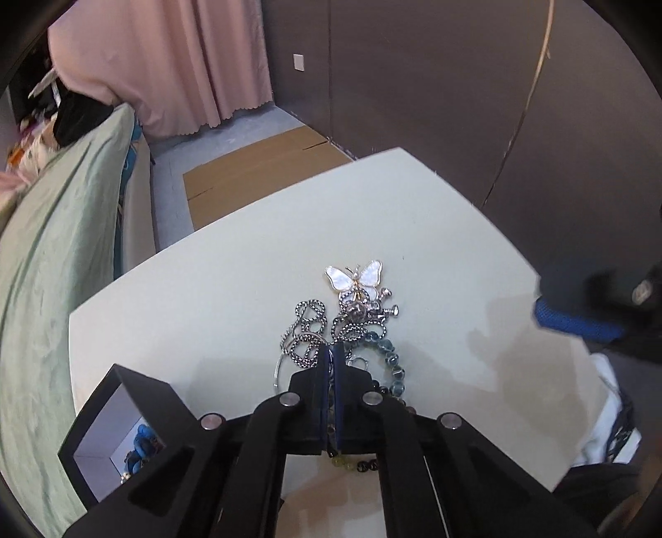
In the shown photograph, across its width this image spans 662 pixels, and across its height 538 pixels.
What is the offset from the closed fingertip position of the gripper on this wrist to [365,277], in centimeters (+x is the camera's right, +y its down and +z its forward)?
(2.4, -3.8, 4.3)

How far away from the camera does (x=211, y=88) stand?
38.00 inches

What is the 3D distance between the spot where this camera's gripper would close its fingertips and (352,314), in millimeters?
39

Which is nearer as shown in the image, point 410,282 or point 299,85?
point 410,282

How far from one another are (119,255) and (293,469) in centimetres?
55.0

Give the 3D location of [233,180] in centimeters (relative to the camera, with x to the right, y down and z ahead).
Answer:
(-39.9, -42.4, 93.5)

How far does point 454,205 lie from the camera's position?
8.23 inches

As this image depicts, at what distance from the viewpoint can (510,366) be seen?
5.42 inches

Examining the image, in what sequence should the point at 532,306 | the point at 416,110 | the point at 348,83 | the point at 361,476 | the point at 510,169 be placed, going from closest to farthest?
the point at 361,476, the point at 532,306, the point at 510,169, the point at 416,110, the point at 348,83

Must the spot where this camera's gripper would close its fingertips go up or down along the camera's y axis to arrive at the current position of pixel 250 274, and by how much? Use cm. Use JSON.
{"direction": "up", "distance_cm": 4.1}

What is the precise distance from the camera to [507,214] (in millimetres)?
486

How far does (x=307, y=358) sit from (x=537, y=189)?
0.56m

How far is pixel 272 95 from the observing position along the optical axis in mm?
1223

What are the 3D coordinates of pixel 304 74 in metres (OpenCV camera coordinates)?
(-0.120, -0.964, 0.880)

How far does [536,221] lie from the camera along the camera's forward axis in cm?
41.6

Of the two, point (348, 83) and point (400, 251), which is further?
point (348, 83)

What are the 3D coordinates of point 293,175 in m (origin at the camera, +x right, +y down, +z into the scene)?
(-0.143, -0.420, 0.921)

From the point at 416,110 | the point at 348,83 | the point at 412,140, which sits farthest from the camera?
the point at 348,83

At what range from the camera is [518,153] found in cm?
37.6

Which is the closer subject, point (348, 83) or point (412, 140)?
point (412, 140)

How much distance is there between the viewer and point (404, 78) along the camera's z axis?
513 millimetres

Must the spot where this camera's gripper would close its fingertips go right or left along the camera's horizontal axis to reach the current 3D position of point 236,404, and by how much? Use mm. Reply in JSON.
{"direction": "left", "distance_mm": 58}

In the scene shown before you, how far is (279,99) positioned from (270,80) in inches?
5.60

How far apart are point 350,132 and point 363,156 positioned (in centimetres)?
11.7

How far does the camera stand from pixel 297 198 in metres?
0.22

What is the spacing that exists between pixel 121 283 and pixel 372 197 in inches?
9.78

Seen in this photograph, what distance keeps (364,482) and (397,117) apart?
32.62 inches
